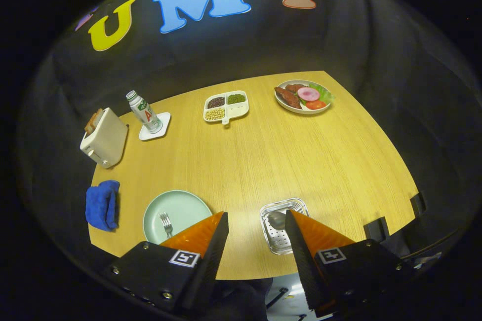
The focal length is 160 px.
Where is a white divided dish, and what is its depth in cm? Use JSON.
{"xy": [226, 106], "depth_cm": 55.7}
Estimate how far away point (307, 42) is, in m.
0.54
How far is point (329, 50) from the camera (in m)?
0.58
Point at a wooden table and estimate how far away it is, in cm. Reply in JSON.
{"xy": [283, 159], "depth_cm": 40.9}
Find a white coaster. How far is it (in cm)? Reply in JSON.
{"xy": [165, 119], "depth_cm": 55.5}
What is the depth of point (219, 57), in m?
0.56
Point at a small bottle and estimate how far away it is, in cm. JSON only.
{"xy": [144, 112], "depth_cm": 43.0}
